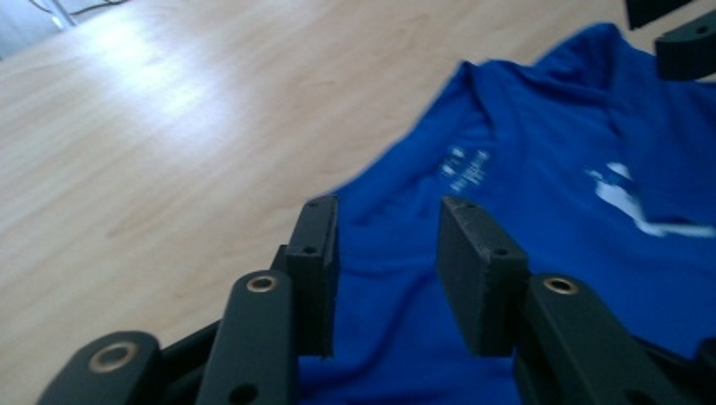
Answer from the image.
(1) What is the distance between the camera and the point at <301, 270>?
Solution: 7.5cm, roughly.
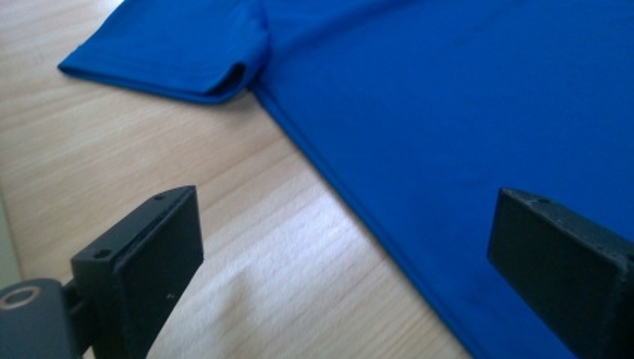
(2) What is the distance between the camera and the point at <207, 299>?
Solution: 12.1cm, roughly.
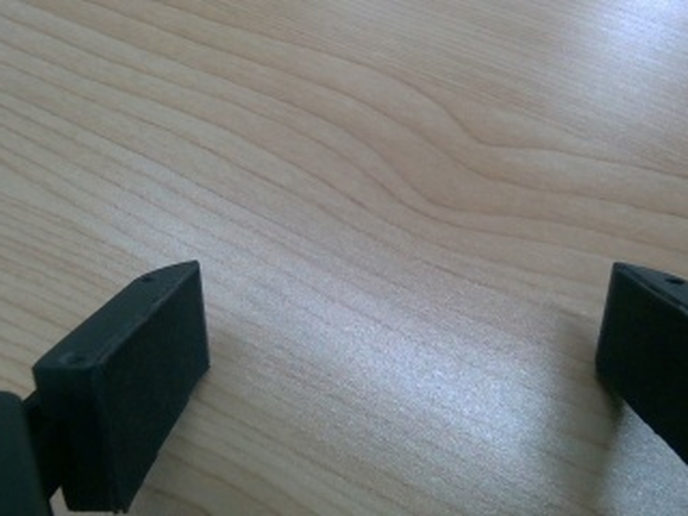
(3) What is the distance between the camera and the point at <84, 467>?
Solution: 6.3cm, roughly.
